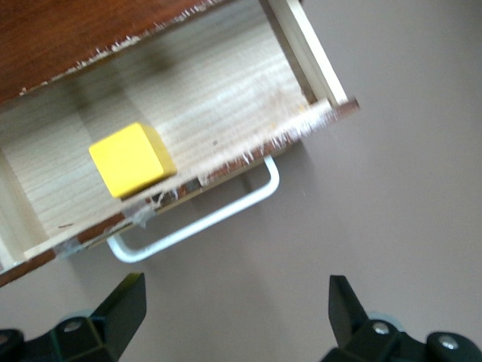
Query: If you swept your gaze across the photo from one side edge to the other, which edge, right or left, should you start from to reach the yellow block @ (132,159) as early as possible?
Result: Left.
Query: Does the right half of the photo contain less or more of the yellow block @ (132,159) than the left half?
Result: Less.
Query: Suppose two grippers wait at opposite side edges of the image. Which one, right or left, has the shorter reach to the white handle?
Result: Left.
